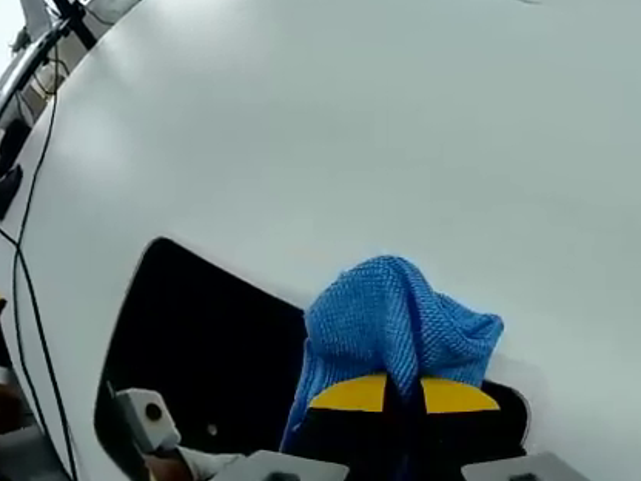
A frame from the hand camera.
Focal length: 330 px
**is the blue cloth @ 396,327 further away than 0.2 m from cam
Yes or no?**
No.

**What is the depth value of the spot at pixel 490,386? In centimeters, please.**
11.0 cm.

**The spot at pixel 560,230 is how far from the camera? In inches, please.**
4.9 in.

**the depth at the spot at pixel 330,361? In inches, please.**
4.4 in.

